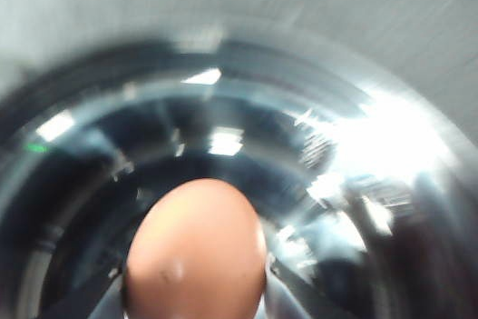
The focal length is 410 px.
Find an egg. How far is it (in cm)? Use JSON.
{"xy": [194, 272], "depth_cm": 10.7}
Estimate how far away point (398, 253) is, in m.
0.176
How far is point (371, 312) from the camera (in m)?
0.190
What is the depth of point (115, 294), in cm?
11.1
